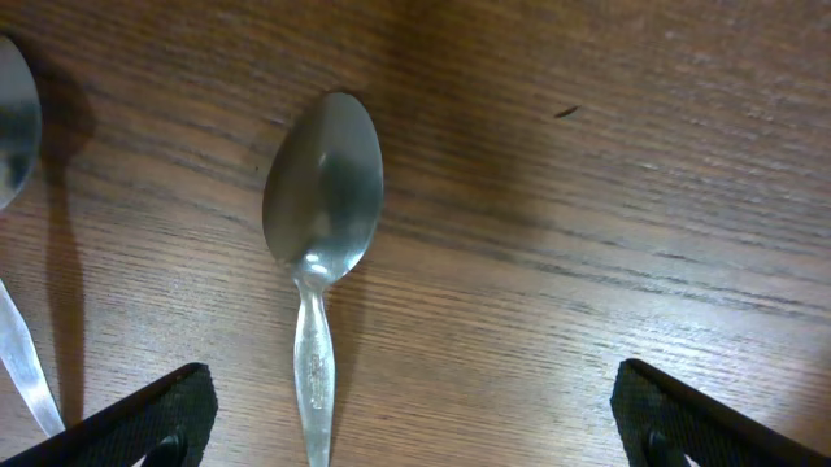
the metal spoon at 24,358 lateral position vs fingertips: left: 4.8 inches
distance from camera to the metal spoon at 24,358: 5.1 inches
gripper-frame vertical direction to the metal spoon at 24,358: down
